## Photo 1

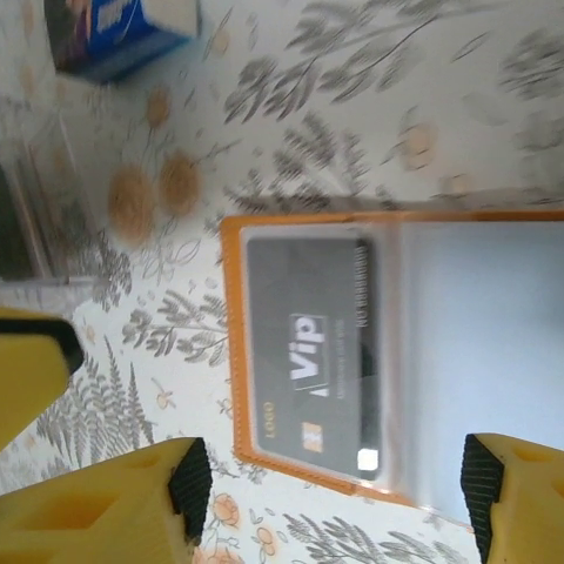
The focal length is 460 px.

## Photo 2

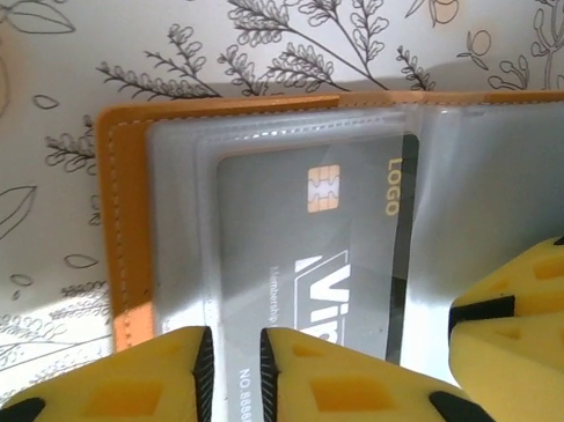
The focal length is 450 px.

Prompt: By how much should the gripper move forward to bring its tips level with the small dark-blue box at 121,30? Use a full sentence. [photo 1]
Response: In the gripper's forward direction, the gap from the tips to the small dark-blue box at 121,30 measures 5.3 inches.

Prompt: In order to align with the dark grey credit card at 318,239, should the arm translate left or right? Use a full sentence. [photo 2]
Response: The dark grey credit card at 318,239 is positioned to the gripper's right.

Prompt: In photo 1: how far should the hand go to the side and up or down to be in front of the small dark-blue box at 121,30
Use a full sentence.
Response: To face the small dark-blue box at 121,30 head-on, the hand should translate 3.3 inches left and 3.4 inches up.

